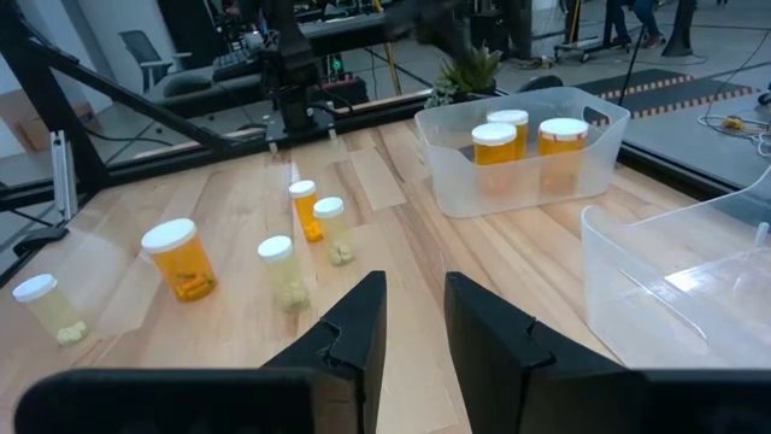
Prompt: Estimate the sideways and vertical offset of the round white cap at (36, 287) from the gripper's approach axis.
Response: Left by 28.1 cm and down by 10.0 cm.

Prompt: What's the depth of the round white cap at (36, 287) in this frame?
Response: 29.9 cm.

